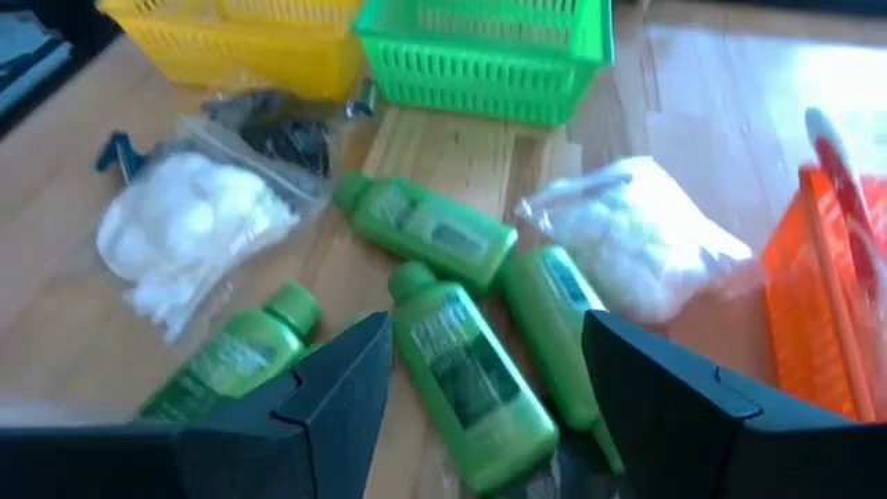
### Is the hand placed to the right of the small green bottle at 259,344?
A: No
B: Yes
B: Yes

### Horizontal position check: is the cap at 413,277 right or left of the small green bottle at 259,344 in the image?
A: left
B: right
B: right

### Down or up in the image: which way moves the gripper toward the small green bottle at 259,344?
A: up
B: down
B: down

